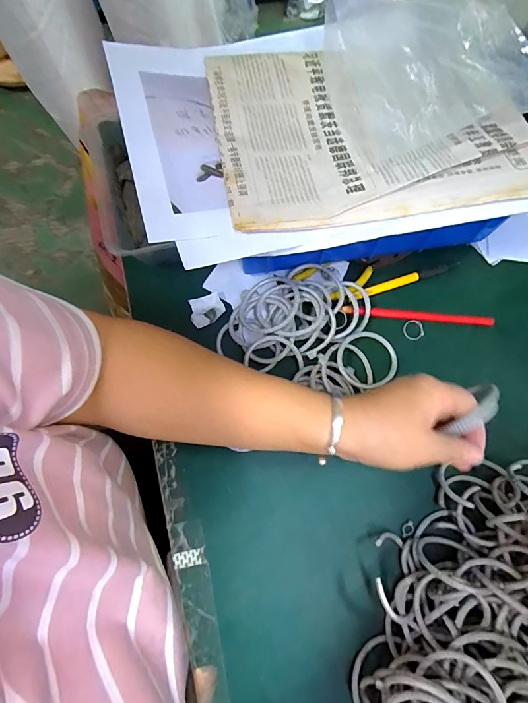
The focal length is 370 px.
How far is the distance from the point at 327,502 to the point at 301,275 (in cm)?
22.5

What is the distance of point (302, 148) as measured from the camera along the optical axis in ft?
1.046

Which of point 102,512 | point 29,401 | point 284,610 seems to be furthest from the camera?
point 284,610

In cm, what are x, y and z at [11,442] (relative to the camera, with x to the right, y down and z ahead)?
(-13.2, 4.7, 19.2)

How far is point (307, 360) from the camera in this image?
1.195 feet

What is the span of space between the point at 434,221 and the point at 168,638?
1.237 feet

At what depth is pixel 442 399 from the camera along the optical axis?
0.848 ft

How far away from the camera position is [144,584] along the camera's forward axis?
26.1cm

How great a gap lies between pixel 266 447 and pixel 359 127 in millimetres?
284

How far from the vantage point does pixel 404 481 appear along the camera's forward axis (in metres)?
0.341

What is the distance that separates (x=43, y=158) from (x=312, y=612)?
5.557 ft

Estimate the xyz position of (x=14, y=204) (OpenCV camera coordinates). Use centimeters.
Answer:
(-90.0, -53.0, 133.1)

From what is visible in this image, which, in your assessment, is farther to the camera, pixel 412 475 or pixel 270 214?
pixel 412 475

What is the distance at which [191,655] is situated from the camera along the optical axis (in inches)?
11.95

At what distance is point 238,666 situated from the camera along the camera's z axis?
30.2cm

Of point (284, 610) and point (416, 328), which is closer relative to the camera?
point (284, 610)

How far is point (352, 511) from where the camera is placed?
0.335 meters

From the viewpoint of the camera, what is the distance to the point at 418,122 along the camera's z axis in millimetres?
289

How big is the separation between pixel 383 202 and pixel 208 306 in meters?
0.191

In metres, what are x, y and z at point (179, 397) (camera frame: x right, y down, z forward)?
(-0.061, 0.033, 0.267)

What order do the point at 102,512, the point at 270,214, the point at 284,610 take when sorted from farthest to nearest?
the point at 284,610, the point at 270,214, the point at 102,512

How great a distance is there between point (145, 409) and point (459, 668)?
11.39 inches

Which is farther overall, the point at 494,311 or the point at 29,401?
the point at 494,311
